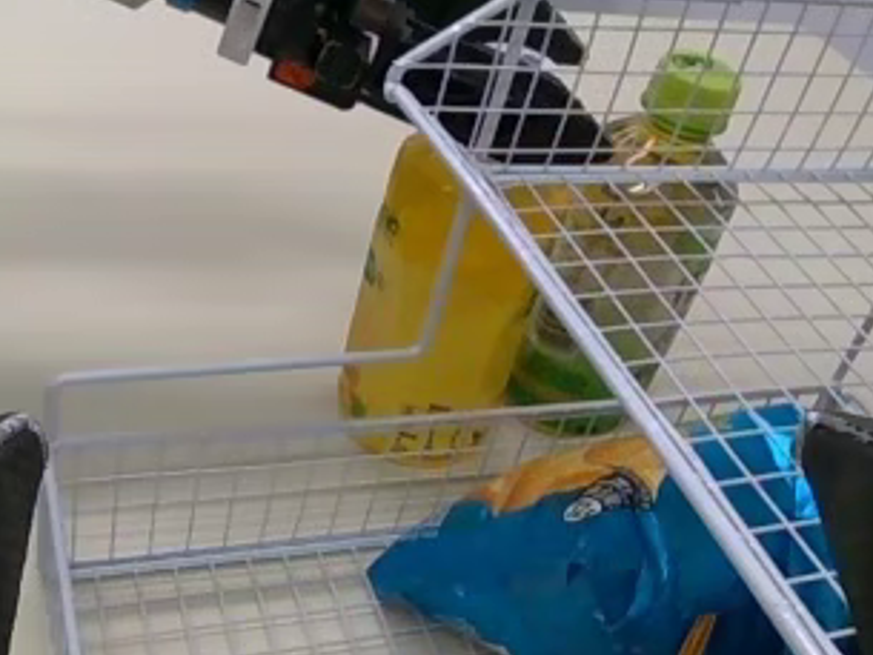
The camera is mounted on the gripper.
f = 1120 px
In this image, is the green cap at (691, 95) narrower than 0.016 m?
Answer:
No
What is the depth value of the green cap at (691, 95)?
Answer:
That's 14.1 in.
